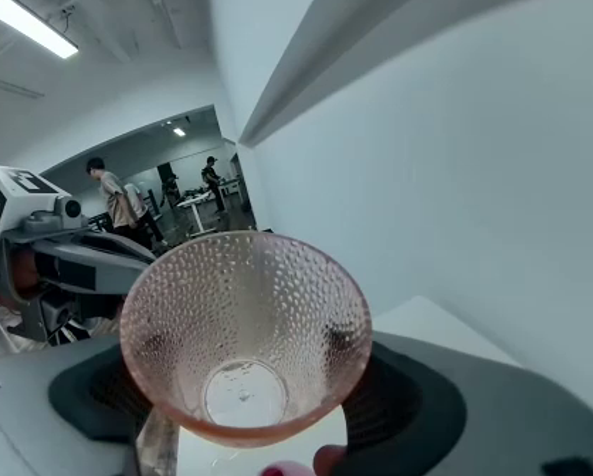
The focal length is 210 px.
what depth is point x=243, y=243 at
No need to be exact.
87 mm.

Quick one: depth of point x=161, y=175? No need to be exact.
4324 mm.

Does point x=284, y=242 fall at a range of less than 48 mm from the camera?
No.

